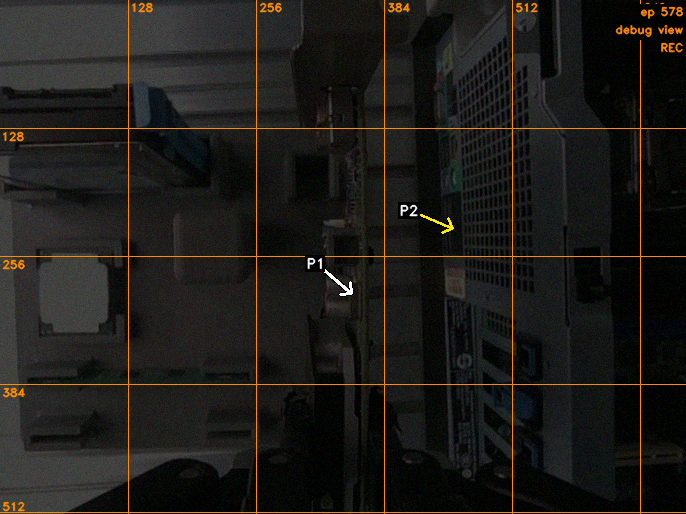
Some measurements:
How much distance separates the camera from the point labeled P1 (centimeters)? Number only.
15.5
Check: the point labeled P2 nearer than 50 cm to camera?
yes
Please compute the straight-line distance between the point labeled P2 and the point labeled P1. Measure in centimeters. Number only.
17.8
